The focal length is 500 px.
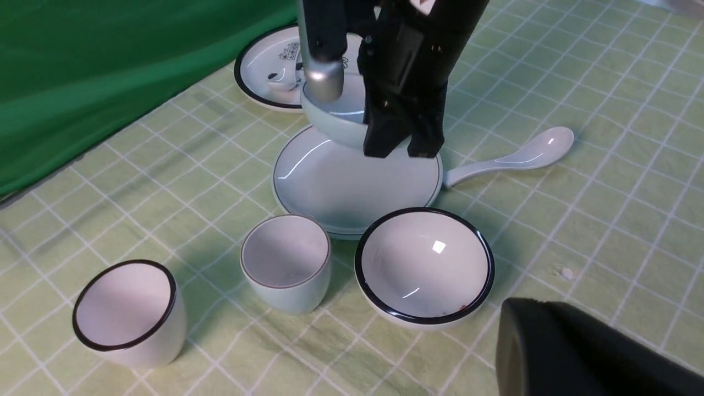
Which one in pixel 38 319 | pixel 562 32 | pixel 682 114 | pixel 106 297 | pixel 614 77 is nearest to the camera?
pixel 106 297

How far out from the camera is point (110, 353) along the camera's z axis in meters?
0.349

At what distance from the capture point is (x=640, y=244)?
46.3cm

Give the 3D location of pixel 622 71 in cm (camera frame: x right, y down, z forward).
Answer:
(33.6, -16.6, 62.4)

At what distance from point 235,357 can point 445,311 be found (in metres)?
0.179

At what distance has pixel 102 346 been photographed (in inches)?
13.71

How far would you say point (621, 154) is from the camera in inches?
21.10

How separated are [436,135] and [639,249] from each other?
254mm

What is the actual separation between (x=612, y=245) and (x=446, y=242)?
16.3 centimetres

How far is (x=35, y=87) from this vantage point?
0.528 m

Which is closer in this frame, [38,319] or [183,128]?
[38,319]

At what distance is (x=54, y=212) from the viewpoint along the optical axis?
529 millimetres

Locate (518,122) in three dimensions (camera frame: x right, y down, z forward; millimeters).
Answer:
(190, -95, 576)

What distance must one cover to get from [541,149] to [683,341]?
0.716 feet

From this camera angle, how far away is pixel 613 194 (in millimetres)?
502

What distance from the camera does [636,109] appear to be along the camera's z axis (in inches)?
22.80

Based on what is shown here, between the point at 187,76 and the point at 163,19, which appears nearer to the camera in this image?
the point at 163,19

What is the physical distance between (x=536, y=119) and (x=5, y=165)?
58.8 centimetres

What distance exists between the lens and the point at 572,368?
8.9 cm

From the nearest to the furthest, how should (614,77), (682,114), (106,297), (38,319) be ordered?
(106,297) < (38,319) < (682,114) < (614,77)

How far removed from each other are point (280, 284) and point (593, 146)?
368 millimetres

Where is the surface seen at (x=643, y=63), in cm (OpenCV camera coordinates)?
(36.8, -17.9, 63.3)

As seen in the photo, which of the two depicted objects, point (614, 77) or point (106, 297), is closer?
point (106, 297)
